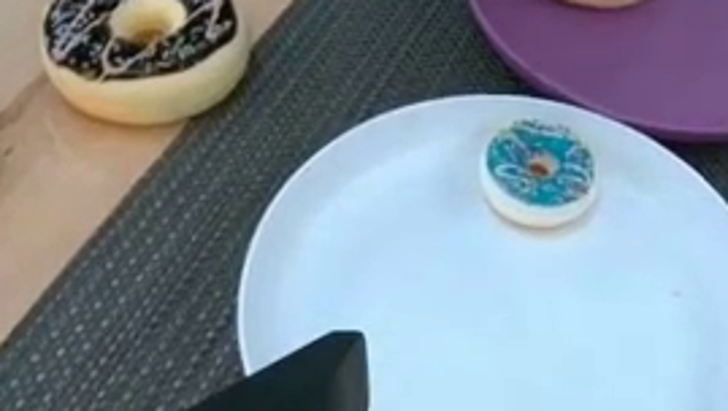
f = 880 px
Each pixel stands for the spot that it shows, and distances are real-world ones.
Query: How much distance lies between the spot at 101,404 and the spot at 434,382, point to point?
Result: Somewhere around 4.4 inches.
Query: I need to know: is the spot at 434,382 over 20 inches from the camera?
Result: No.
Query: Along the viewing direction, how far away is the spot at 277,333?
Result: It's roughly 12.4 inches from the lens.
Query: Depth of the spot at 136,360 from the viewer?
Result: I'd say 12.8 inches.
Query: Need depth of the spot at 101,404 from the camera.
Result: Around 12.4 inches.
